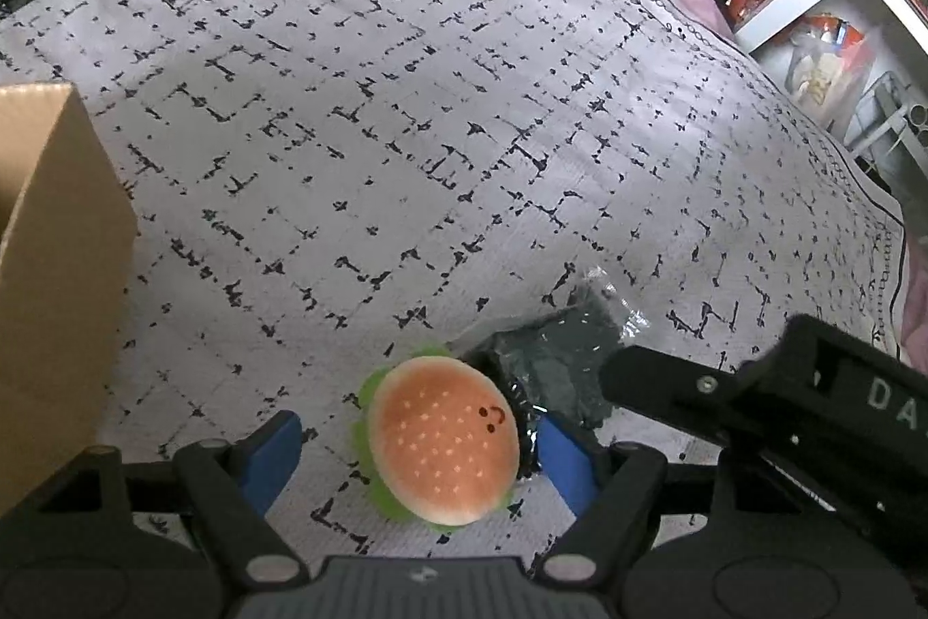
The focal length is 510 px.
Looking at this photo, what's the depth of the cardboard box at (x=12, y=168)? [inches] Estimated at 5.0 in.
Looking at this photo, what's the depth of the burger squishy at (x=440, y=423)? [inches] Estimated at 6.3 in.
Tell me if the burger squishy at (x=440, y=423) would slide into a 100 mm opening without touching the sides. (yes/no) Yes.
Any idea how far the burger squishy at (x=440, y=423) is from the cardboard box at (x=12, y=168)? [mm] Roughly 172 mm.
